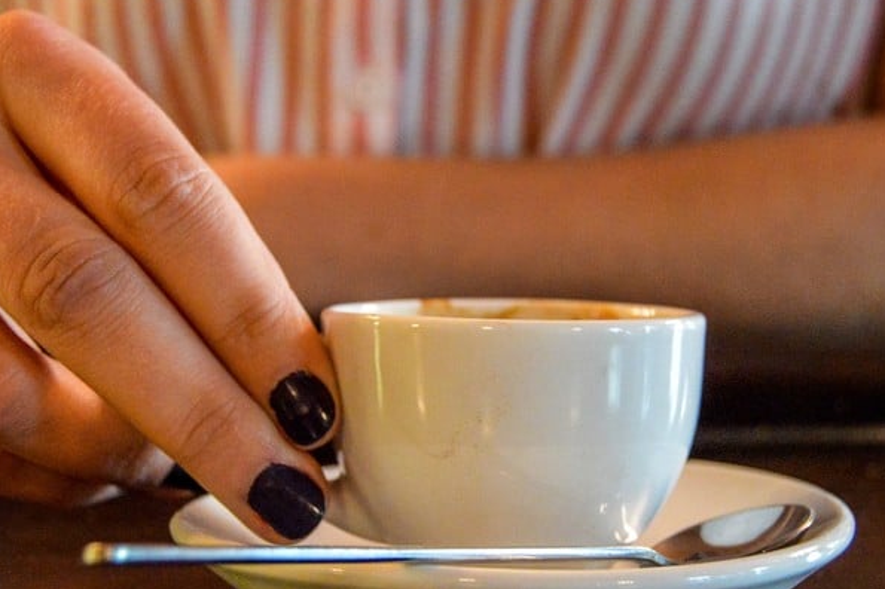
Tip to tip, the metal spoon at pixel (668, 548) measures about 13 cm.
